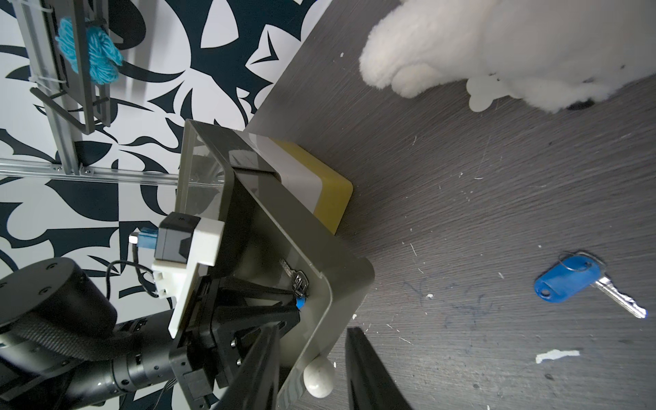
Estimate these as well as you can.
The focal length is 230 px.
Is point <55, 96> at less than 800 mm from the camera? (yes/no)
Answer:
Yes.
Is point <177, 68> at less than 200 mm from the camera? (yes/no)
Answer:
No.
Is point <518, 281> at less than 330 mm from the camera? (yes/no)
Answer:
Yes.
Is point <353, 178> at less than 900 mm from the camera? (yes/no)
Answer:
Yes.
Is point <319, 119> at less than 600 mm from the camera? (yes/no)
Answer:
Yes.
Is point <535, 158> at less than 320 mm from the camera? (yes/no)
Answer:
Yes.
